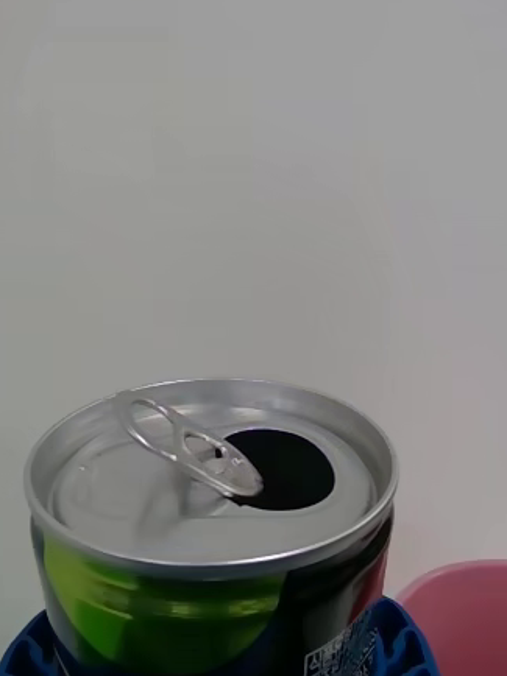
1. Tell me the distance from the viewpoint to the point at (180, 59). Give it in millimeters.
approximately 275 mm
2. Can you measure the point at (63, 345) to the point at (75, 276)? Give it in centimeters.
approximately 3.0 cm
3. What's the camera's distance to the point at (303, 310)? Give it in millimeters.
approximately 335 mm
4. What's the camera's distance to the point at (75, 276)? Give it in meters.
approximately 0.261 m
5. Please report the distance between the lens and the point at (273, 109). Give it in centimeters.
approximately 30.4 cm
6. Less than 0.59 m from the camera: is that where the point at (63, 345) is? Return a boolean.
true
